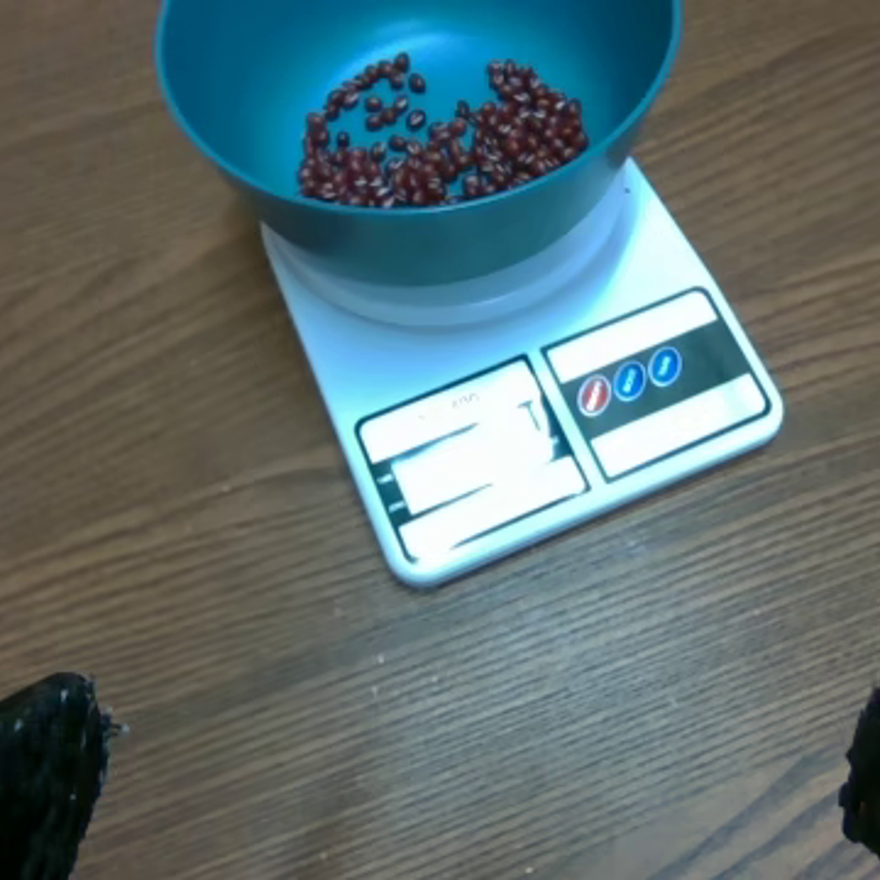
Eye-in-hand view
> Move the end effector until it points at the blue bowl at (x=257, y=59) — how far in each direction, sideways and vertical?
8.6 centimeters left, then 7.0 centimeters up
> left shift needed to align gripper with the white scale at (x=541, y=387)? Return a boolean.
false
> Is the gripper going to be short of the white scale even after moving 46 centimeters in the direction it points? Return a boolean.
false
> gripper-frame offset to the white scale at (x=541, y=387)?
1.8 centimeters right, then 3.7 centimeters down, then 19.6 centimeters forward
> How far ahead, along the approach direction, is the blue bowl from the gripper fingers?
25.3 centimeters
